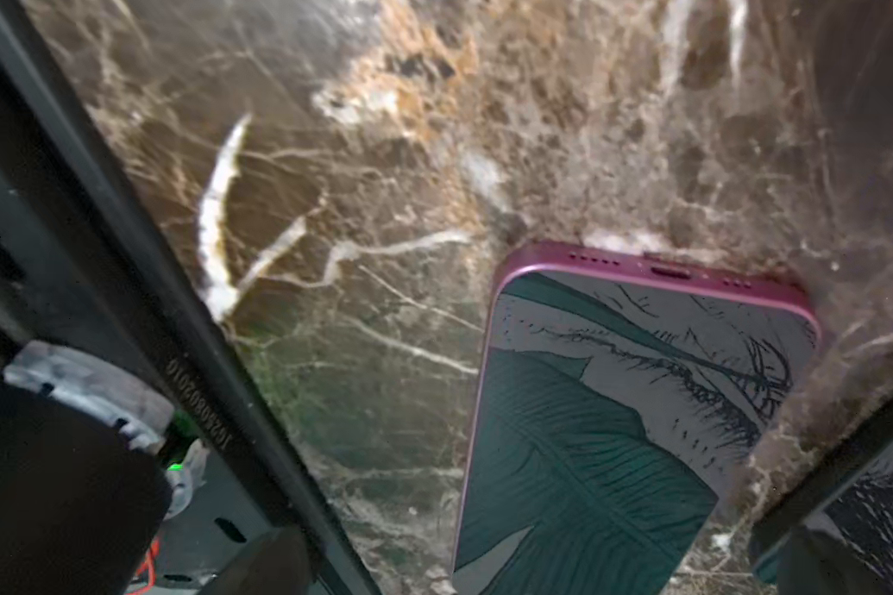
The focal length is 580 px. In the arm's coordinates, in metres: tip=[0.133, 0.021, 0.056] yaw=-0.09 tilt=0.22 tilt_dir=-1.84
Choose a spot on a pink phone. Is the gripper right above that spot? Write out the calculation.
Pink phone: at (648, 359)
Spot straight below the gripper: (547, 338)
Error right in the image ≈ 0.023 m
Error up in the image ≈ -0.006 m
Image right, in the arm's axes = (cos(yaw), sin(yaw)) = (cos(-0.09), sin(-0.09)) = (0.996, -0.090)
Image up, in the arm's axes = (-sin(yaw), cos(yaw)) = (0.090, 0.996)
Move = error right * image right + error up * image up = 0.023 * (0.996, -0.090) + (-0.006) * (0.090, 0.996) = (0.022, -0.008) m
Goal = tip + move = (0.133, 0.021) + (0.022, -0.008) = (0.155, 0.013) m
Length of the move = sqrt(0.022^2 + (-0.008)^2) = 0.023 m
Lined up (within 0.02 m)? 0.023 >= 0.02, so no
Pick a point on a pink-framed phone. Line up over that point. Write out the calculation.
Pink-framed phone: at (757, 297)
Spot straight below the gripper: (547, 338)
Error right in the image ≈ 0.043 m
Error up in the image ≈ 0.014 m
Image right, in the arm's axes = (cos(yaw), sin(yaw)) = (cos(-0.09), sin(-0.09)) = (0.996, -0.090)
Image up, in the arm's axes = (-sin(yaw), cos(yaw)) = (0.090, 0.996)
Move = error right * image right + error up * image up = 0.043 * (0.996, -0.090) + 0.014 * (0.090, 0.996) = (0.044, 0.010) m
Goal = tip + move = (0.133, 0.021) + (0.044, 0.010) = (0.177, 0.031) m
Length of the move = sqrt(0.044^2 + 0.010^2) = 0.045 m
Lined up already (within 0.02 m)? 0.045 >= 0.02, so no
